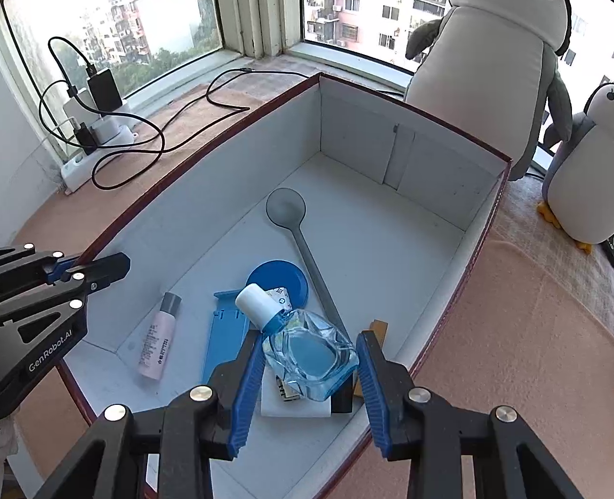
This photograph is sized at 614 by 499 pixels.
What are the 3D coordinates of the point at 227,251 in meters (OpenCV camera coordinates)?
(-0.072, 0.002, 0.262)

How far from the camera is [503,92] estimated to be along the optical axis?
0.223m

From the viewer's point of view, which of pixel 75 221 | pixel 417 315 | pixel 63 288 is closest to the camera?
pixel 63 288

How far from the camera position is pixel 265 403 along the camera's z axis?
0.572 ft

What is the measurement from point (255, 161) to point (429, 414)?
0.233 meters

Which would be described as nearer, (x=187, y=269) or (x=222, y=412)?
(x=222, y=412)

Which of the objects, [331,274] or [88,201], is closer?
[331,274]

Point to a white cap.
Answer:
(260, 306)

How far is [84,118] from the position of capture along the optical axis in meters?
0.298

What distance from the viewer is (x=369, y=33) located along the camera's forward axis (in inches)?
15.99

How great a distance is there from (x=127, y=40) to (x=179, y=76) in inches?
5.07

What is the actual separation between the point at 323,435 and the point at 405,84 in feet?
1.586

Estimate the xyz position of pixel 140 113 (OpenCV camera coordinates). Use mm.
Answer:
(-280, -231, 401)

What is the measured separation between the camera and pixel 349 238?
26.7 cm

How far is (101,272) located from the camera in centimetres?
15.4

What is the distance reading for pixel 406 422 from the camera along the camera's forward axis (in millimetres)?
68

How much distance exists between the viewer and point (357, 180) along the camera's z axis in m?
0.305

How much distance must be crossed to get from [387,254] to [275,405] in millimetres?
159
